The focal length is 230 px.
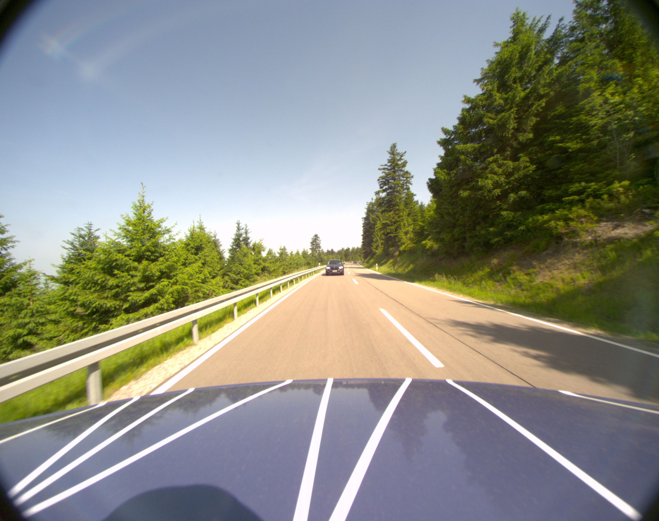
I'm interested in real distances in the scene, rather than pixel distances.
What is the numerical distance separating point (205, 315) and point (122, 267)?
8.00 metres

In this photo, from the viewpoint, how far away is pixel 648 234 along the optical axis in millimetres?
7365

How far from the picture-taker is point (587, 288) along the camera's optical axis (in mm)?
7497

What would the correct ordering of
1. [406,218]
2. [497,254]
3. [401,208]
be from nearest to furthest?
[497,254] → [401,208] → [406,218]

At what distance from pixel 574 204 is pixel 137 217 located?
1995 cm

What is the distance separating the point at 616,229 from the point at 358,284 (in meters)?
11.4

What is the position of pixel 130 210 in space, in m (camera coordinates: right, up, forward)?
(-9.49, 2.49, 10.94)

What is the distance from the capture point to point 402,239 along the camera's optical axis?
4142cm

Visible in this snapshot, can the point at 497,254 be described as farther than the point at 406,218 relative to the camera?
No

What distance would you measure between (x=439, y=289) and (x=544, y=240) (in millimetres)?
5112

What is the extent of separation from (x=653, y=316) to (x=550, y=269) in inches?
161

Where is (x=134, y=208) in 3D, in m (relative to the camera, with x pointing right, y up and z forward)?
(-9.07, 2.50, 10.69)

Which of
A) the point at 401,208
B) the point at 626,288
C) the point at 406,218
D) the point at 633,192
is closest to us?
the point at 626,288

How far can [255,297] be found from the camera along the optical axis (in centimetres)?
841

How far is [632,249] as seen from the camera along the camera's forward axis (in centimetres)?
727

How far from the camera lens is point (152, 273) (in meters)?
9.87

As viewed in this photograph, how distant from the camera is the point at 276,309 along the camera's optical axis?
815 cm

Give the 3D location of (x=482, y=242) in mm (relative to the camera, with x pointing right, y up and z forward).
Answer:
(9250, 1274, 14060)

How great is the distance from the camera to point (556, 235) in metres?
9.57

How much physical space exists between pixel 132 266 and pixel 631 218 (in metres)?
19.4

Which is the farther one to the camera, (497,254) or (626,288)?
(497,254)

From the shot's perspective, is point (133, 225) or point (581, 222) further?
point (133, 225)

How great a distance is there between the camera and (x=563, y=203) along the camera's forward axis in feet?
38.5
